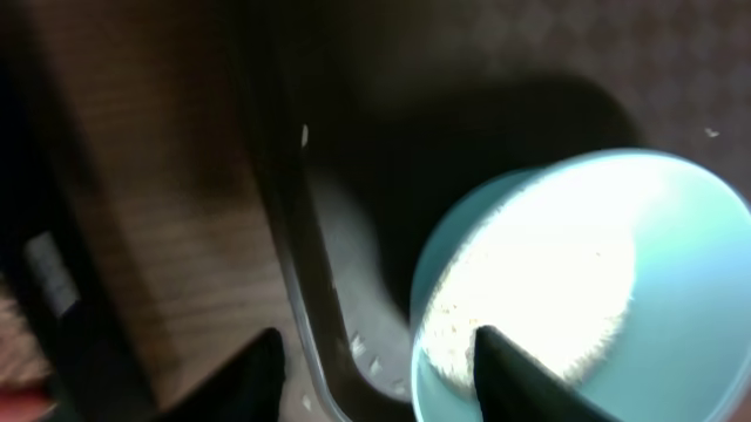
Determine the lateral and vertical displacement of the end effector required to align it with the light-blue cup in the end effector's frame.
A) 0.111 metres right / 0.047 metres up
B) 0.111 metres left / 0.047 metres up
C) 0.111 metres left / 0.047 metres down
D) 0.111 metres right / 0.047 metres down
D
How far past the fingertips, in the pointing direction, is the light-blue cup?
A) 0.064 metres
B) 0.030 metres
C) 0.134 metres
B
